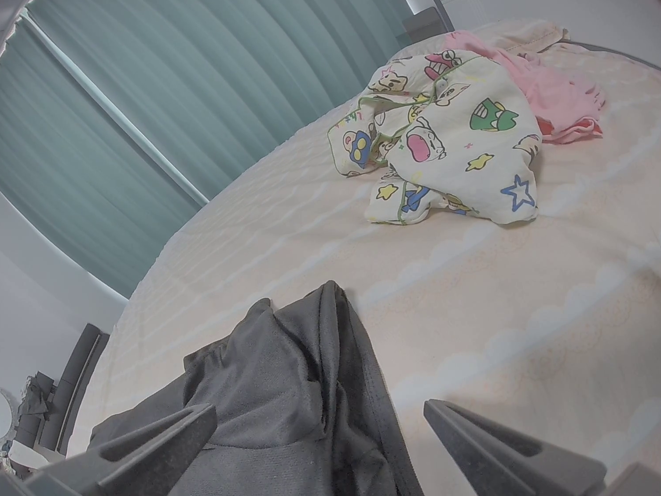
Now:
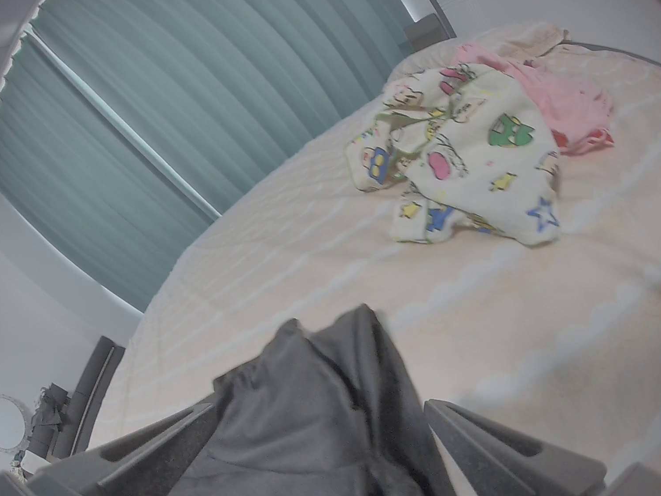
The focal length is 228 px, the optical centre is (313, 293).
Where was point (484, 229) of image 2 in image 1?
[460, 210]
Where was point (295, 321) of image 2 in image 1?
[267, 300]
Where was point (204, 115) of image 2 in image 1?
[197, 101]
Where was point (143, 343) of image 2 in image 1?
[127, 329]
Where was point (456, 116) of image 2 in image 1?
[439, 100]
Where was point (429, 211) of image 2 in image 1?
[406, 192]
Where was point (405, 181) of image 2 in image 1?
[387, 165]
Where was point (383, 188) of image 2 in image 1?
[365, 172]
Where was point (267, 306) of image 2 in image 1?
[244, 287]
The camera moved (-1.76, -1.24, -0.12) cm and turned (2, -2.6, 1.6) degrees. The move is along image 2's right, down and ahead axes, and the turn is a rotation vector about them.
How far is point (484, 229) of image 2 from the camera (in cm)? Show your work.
Match in image 1: (460, 210)
Lens distortion: too large to triangulate
Depth by eye ≈ 16.1 cm
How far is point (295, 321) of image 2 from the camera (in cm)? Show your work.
Match in image 1: (267, 300)
Lens distortion: small
Corrected for the turn = (267, 300) rotated by (-2, 2.6, -1.6) degrees = (278, 309)
Parallax in x = 278 − 295 = -17 px
Pixels from centre = 278 − 313 = -35 px
Depth = (focal length × move right − pixels from centre × move ahead) ÷ parallax = (228 × (-1.76) − (-35) × (-0.12)) ÷ (-17) = (-401.28 − 4.2) ÷ (-17) = -405.48 ÷ (-17) = 23.9 cm
